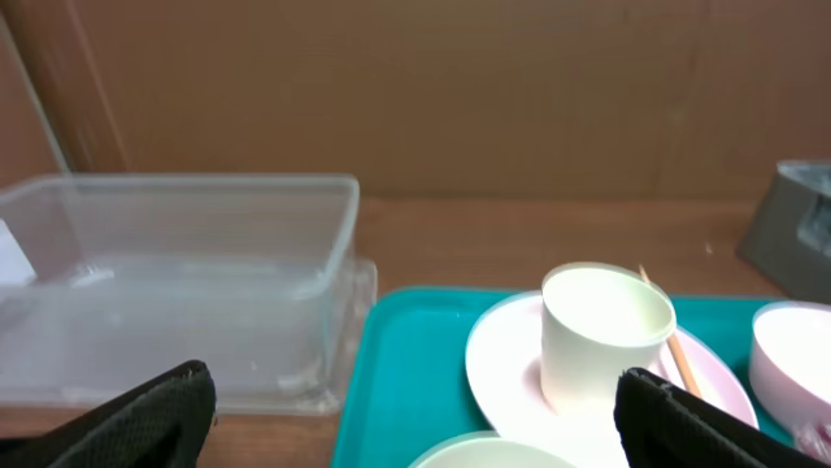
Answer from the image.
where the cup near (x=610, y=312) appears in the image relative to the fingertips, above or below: above
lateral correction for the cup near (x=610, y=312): right
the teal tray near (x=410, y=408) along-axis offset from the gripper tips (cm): 14.0
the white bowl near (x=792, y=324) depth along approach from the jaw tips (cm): 17.6
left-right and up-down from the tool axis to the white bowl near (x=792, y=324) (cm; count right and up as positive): 27.6, -12.1
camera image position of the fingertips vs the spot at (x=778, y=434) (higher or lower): higher
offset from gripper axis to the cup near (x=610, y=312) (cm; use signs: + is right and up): 13.0, -9.7
